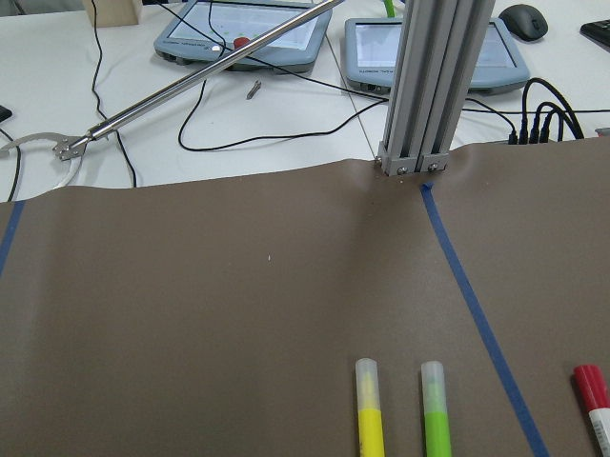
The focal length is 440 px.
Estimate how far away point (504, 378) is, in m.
0.323
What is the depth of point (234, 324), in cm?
35.2
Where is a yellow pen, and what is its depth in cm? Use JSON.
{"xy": [367, 385], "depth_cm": 31.5}
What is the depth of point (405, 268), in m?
0.385
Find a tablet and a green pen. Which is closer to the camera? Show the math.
Tablet: pixel (372, 38), depth ~ 79.6 cm
Green pen: pixel (433, 376), depth ~ 31.6 cm
Comparison: 31.6 < 79.6
Closer to the camera: green pen
